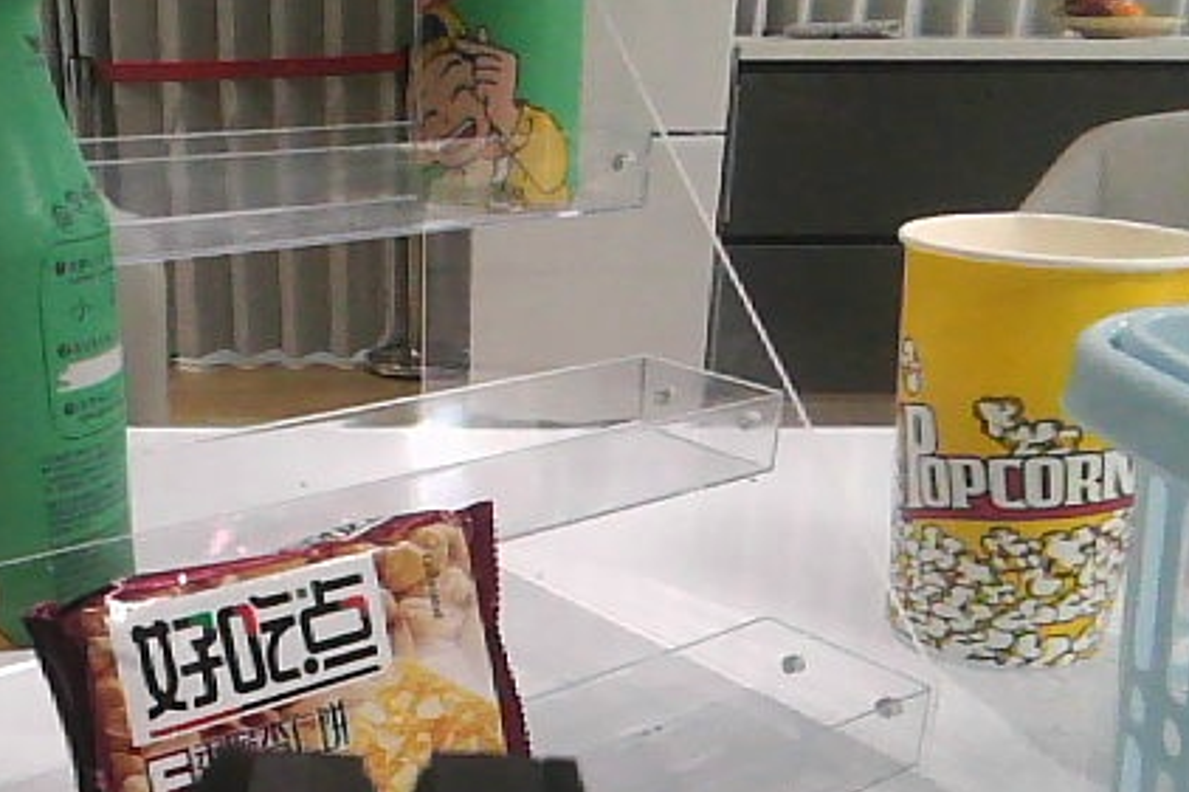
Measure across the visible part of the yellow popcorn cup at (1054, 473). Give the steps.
True span ≈ 19.6 cm
Edge pixels: (1049, 667), (1063, 214)
Span in the image = √((1063 - 1049)² + (667 - 214)²) = 453 px
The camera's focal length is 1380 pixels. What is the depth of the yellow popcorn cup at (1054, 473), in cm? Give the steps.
Depth = focal length × true span / span in the image = 1380 × 19.6 / 453 = 59.7 cm
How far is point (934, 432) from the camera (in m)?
0.572
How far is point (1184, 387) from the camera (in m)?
0.308
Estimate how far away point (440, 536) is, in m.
0.400
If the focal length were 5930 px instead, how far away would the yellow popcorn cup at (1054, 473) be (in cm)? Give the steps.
Depth = focal length × true span / span in the image = 5930 × 19.6 / 453 = 256.6 cm
